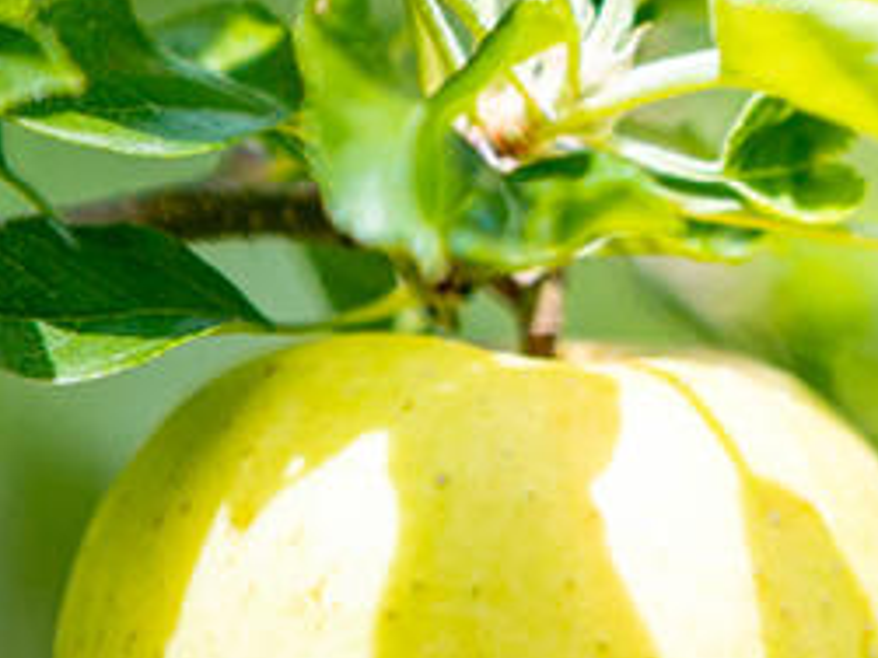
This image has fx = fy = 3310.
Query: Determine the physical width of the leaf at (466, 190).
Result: 0.9 inches
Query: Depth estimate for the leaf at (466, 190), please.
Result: 11.0 inches
